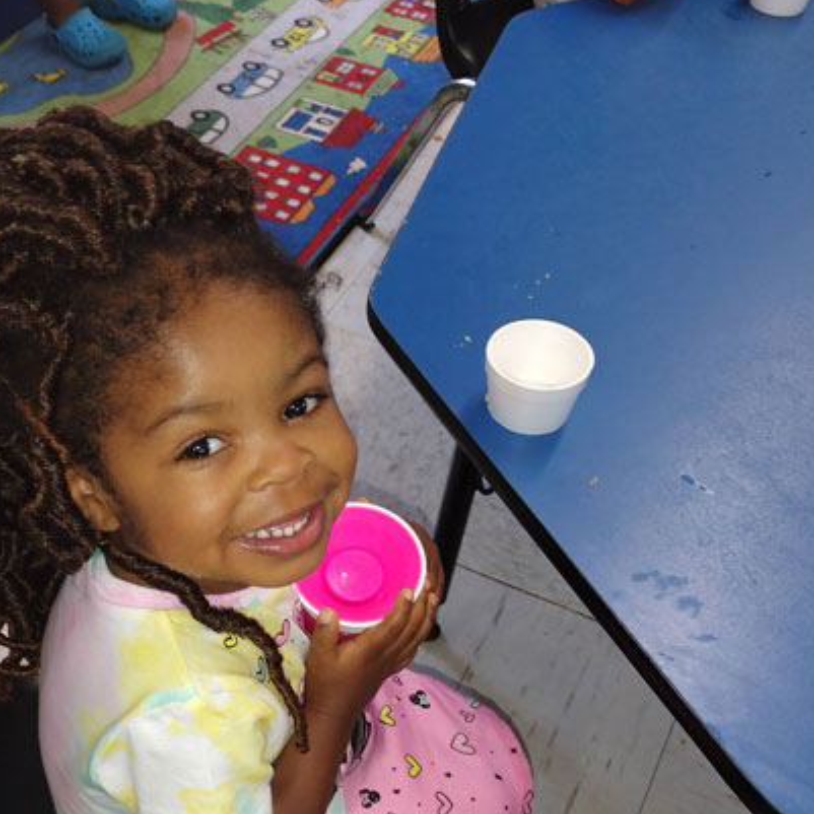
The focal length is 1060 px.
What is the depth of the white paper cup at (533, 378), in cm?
106.8
